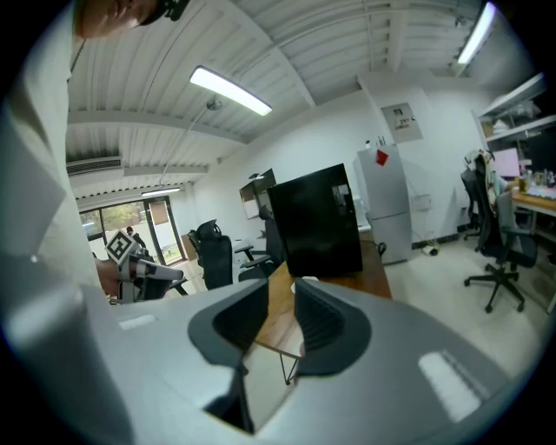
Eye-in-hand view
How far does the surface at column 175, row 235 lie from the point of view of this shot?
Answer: About 423.0 cm from the camera.
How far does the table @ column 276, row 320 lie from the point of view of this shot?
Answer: About 39.8 cm from the camera.
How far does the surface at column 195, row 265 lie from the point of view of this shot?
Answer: About 378.9 cm from the camera.
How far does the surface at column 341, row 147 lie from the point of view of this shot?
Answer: About 187.5 cm from the camera.
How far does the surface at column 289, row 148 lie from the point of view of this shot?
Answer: About 235.1 cm from the camera.
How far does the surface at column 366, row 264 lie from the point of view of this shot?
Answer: About 55.9 cm from the camera.
